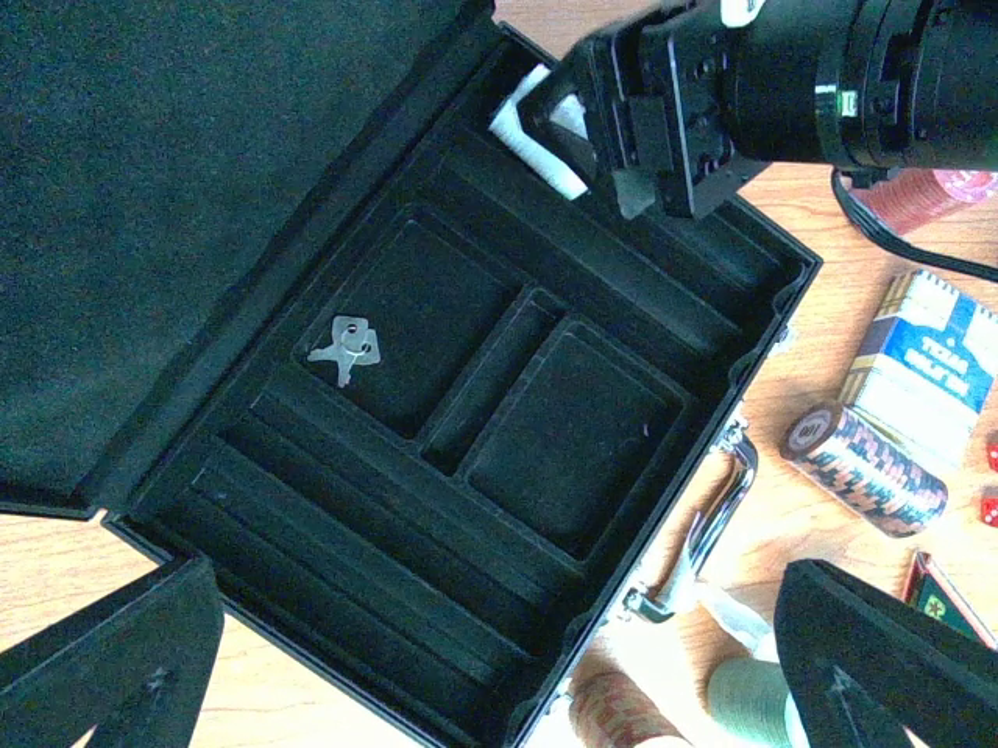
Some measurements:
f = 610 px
To close the sideways distance to the lid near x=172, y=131, should the arm shift left or right as seen by the wrist camera?
Answer: left
Suppose a sheet of paper hides the photo's right half. Would most of the lid be hidden?
Answer: no
